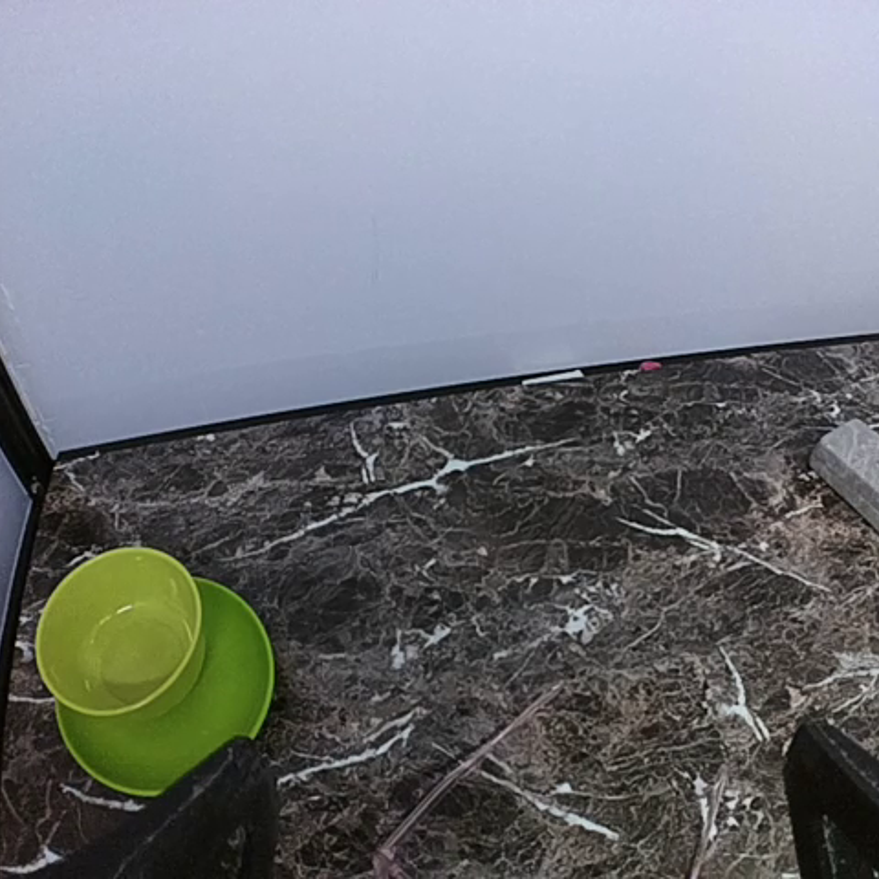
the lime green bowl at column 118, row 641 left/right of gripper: left
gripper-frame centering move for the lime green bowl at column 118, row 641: left: 10.2 inches, then down: 6.4 inches
